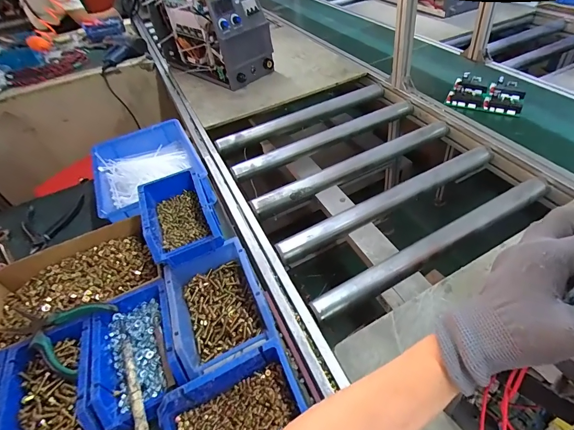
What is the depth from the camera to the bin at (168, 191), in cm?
55.4
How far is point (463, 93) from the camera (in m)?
0.99
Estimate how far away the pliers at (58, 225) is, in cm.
71.6
